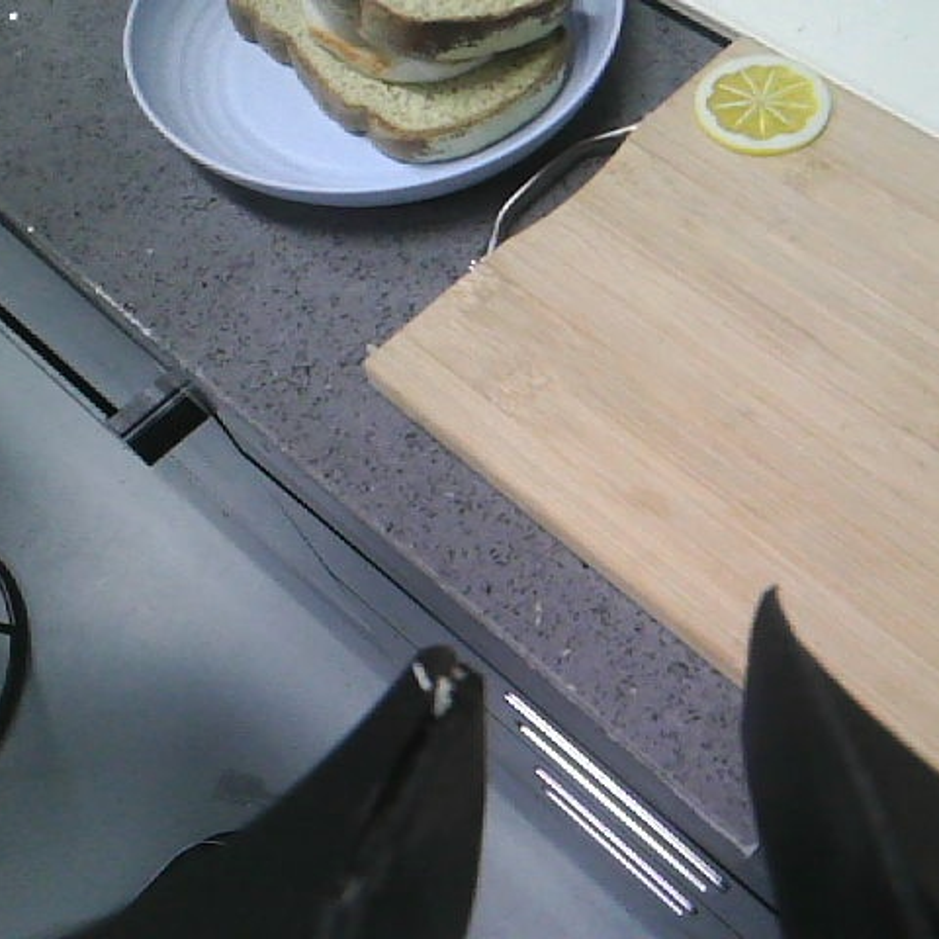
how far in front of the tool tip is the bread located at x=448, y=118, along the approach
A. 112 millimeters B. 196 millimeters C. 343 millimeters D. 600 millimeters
C.

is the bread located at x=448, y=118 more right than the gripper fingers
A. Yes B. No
B.

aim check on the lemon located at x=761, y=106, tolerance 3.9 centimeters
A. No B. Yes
A.

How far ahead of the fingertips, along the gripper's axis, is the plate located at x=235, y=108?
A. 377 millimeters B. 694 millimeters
A.

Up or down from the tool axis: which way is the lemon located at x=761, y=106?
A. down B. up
B.

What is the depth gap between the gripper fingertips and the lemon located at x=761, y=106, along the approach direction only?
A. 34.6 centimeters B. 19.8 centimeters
A.

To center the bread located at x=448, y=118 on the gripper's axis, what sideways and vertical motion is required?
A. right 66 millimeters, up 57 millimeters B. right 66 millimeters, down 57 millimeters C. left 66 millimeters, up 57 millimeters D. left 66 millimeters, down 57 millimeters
C.

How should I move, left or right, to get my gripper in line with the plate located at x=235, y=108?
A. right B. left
B.

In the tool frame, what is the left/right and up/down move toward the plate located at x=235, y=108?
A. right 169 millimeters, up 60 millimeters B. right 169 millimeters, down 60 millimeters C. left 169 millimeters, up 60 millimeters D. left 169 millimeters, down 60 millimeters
C.

